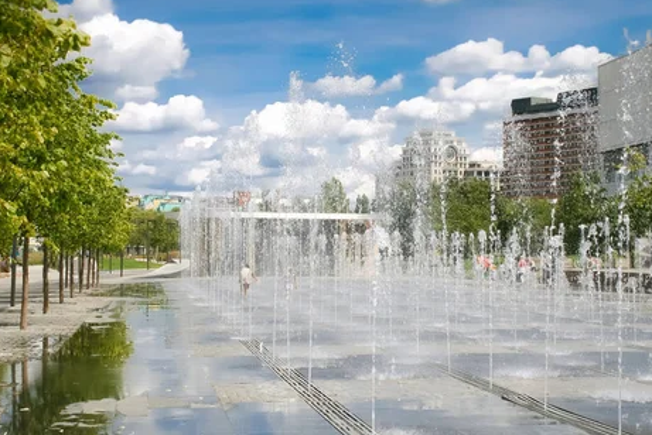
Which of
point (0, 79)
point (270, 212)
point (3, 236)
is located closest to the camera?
point (0, 79)

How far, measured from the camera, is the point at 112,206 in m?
36.1

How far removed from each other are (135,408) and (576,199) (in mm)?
52209

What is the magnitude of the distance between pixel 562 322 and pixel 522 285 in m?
18.5

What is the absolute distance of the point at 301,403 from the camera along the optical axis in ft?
37.9

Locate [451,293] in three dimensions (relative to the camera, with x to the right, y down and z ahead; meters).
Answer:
(5.17, 3.11, 39.43)

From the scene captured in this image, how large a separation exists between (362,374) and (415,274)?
51.6 m

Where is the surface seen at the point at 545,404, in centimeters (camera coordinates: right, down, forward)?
(259, 221, 1129)

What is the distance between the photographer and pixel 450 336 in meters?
20.2

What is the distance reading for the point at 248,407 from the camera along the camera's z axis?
1124 centimetres

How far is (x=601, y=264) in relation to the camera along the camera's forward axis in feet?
182

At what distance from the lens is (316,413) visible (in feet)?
35.8

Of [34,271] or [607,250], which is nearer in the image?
[607,250]

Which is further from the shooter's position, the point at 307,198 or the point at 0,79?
the point at 307,198

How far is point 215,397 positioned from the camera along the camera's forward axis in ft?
39.1

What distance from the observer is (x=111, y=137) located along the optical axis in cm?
2248

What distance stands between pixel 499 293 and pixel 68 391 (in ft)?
95.9

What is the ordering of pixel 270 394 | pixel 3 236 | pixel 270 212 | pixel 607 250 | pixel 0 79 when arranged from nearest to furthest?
pixel 0 79 < pixel 270 394 < pixel 3 236 < pixel 607 250 < pixel 270 212

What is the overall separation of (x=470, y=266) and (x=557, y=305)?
44.7m

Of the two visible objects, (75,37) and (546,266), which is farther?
(546,266)

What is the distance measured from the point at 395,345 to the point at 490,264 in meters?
35.0

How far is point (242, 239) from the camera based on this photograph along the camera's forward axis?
67.3m

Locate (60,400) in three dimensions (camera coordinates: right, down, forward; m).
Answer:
(-3.21, 2.21, 11.76)
